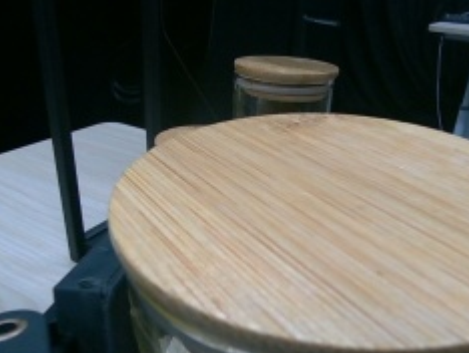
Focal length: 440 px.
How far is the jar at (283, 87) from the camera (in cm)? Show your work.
Physical size ≈ 6.0 cm
Endpoints: (235, 87), (331, 87)
Size in pixels = 331 - 235 = 96 px
Depth = focal length × physical size / size in pixels = 440 × 6.0 / 96 = 27.5 cm
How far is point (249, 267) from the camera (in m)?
0.06
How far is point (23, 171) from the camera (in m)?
0.50
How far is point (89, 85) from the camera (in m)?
1.55
